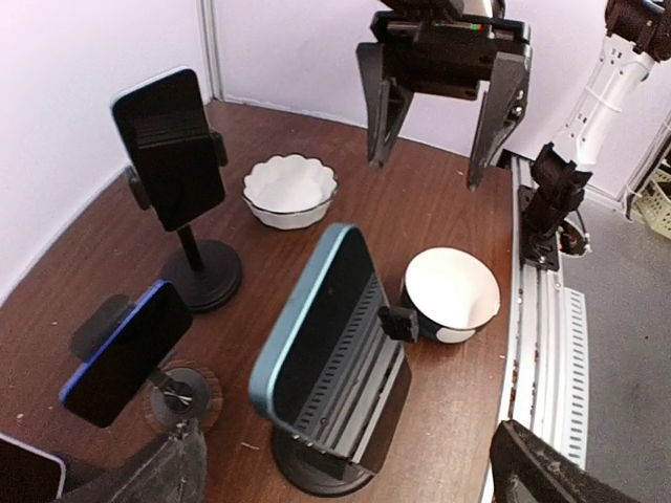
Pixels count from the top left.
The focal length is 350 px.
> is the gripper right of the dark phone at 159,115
yes
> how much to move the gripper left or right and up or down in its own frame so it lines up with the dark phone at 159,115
left 14.1 cm and up 9.4 cm
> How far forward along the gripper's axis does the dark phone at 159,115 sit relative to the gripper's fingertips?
approximately 18.3 cm
